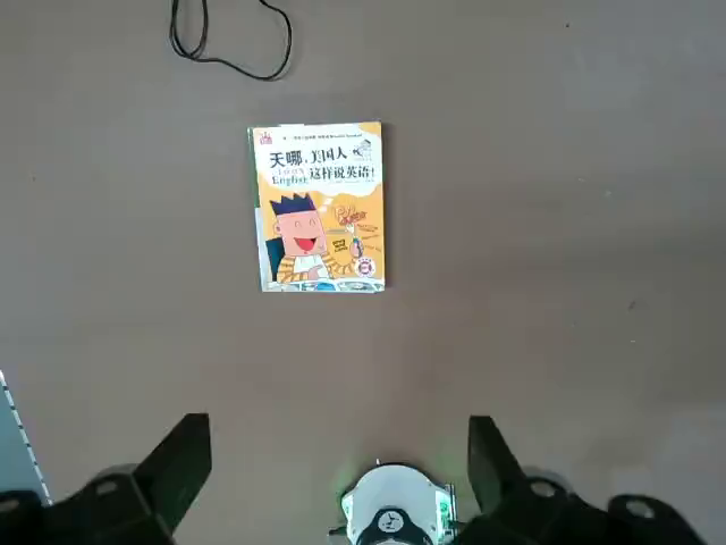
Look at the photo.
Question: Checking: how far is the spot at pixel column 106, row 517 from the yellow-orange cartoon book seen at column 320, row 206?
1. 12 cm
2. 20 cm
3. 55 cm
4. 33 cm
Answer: 3. 55 cm

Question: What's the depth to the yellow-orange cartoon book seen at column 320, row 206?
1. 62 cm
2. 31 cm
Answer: 1. 62 cm

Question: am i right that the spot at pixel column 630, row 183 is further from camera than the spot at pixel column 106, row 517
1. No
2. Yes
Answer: 2. Yes

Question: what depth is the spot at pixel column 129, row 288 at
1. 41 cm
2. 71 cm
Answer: 2. 71 cm

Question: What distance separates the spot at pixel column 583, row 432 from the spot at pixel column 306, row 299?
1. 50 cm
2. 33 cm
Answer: 1. 50 cm

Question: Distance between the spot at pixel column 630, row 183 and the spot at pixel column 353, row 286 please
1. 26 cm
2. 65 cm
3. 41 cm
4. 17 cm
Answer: 3. 41 cm

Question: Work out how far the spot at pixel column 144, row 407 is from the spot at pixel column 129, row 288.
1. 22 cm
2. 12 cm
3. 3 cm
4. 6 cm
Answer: 1. 22 cm

